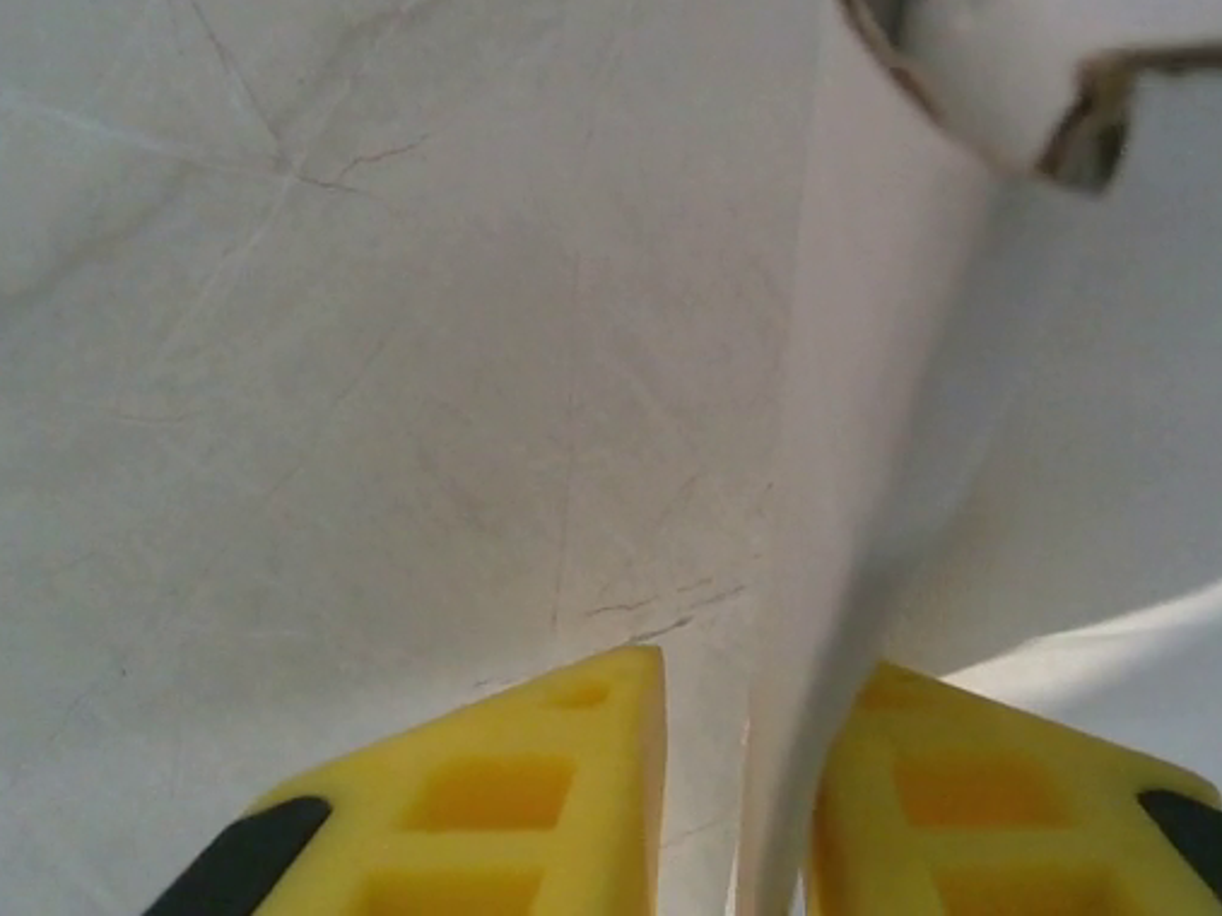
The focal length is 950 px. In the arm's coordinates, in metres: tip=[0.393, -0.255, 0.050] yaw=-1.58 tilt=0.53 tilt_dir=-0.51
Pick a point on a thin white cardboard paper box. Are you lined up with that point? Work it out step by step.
Thin white cardboard paper box: at (1150, 331)
Spot straight below the gripper: (669, 623)
Offset right in the picture ≈ 0.067 m
Offset up in the picture ≈ 0.037 m
Picture right, in the arm's axes = (cos(yaw), sin(yaw)) = (cos(-1.58), sin(-1.58)) = (-0.009, -1.000)
Picture up, in the arm's axes = (-sin(yaw), cos(yaw)) = (1.000, -0.009)
Move = offset right × picture right + offset up × picture up = 0.067 × (-0.009, -1.000) + 0.037 × (1.000, -0.009) = (0.036, -0.067) m
Goal = tip + move = (0.393, -0.255) + (0.036, -0.067) = (0.429, -0.322) m
Distance to move = √(0.036² + (-0.067)²) = 0.076 m
Lined up (within 0.02 m)? 0.076 ≥ 0.02, so no
